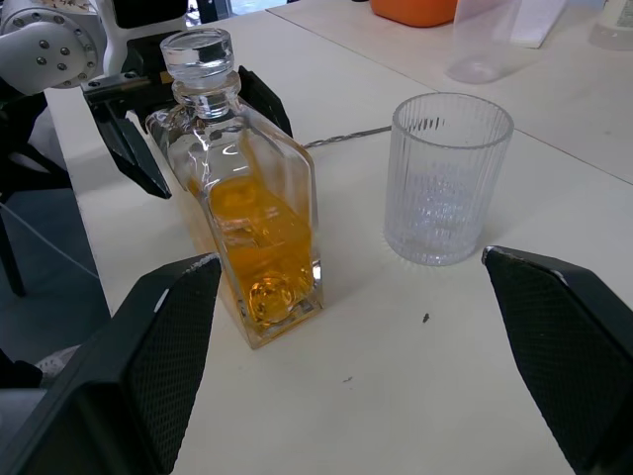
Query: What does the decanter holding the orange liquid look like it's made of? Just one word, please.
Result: Glass
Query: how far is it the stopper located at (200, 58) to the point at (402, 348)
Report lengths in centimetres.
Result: 17.6
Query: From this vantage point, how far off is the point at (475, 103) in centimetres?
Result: 24.1
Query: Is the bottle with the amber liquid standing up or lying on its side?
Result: standing up, tilted slightly
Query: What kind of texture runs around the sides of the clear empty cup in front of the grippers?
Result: fine vertical ridges
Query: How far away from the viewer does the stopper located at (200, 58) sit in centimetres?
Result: 14.9
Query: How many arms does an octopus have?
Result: An octopus has eight arms.
